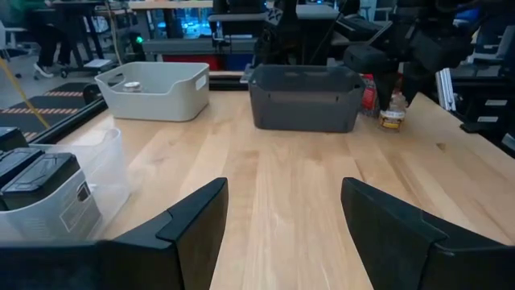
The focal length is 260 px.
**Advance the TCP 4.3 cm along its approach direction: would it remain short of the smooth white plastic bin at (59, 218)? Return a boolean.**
True

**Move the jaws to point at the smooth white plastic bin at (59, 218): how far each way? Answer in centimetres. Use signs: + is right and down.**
(-17.9, +7.5)

